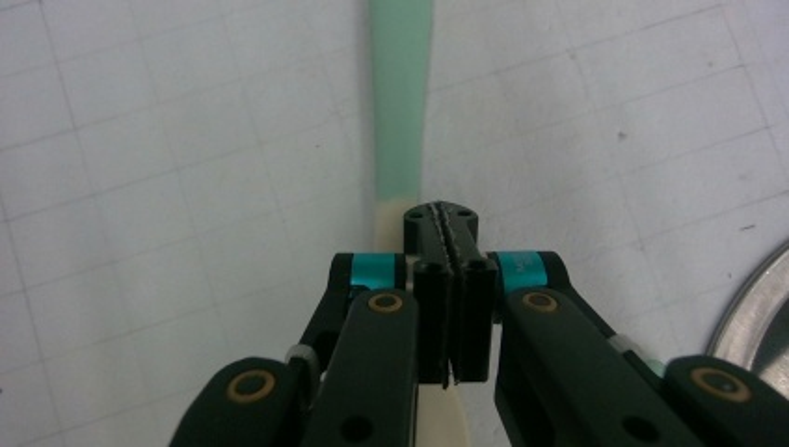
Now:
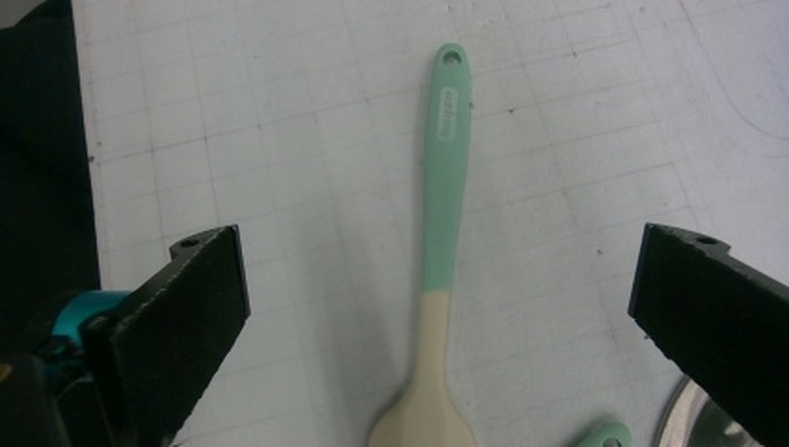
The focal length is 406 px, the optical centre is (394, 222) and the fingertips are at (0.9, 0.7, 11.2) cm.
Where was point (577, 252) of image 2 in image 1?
[592, 137]
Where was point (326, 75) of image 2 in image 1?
out of view
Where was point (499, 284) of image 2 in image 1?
[486, 186]
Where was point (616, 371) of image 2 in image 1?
[648, 293]
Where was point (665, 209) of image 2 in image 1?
[710, 71]
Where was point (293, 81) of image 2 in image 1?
out of view
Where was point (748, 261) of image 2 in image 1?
out of view
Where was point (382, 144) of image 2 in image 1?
out of view
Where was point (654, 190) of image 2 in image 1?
[694, 47]
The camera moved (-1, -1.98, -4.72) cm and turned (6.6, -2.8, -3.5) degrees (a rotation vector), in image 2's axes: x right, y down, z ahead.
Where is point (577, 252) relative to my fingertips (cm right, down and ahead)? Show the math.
Same point in image 1: (592, 137)
Lens distortion: small
Without the rotation = (592, 137) rotated by (-6.6, 2.8, 3.5) degrees = (617, 196)
Parallax in y = 196 - 252 = -56 px
Pixels from centre = 196 - 222 = -26 px
Depth = (focal length · move down - pixels from centre · move ahead) / parallax = (406 · (-1.98) - (-26) · (-4.72)) / (-56) = (-803.88 - 122.72) / (-56) = -926.6 / (-56) = 16.5 cm
Right of the camera = (x - centre x) · depth / focal length = (577 - 394) · 16.5 / 406 = 7.4 cm
Down from the camera = (y - centre y) · depth / focal length = (252 - 222) · 16.5 / 406 = 1.2 cm
Offset = (right, down, depth) - fingertips = (7.4, 1.2, 16.5) - (0.9, 0.7, 11.2) = (6.5, 0.5, 5.3) cm
Would closing now pinch that exact spot? no
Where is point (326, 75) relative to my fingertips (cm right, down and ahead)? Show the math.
Same point in image 1: out of view, so can't triangulate
Estimated depth ≈ 17.9 cm
Right of the camera = (x - centre x) · depth / focal length = (326 - 394) · 17.9 / 406 = -3.0 cm
Down from the camera = (y - centre y) · depth / focal length = (75 - 222) · 17.9 / 406 = -6.5 cm
Offset = (right, down, depth) - fingertips = (-3.0, -6.5, 17.9) - (0.9, 0.7, 11.2) = (-3.9, -7.2, 6.7) cm
Would closing now pinch that exact spot? no
